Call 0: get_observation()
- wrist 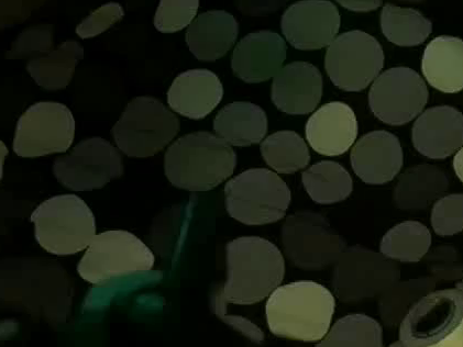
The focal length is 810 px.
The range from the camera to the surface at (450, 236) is 64.4 cm.
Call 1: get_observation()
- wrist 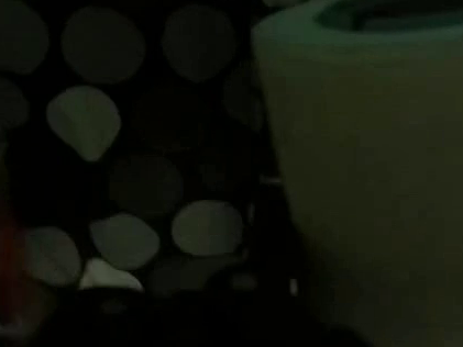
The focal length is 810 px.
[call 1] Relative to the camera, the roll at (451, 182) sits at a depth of 12.5 cm.
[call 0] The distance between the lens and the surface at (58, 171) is 60.7 cm.
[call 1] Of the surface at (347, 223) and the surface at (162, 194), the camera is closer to the surface at (347, 223).
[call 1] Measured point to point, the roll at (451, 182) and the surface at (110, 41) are 32.0 cm apart.
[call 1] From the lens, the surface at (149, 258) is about 49.8 cm away.
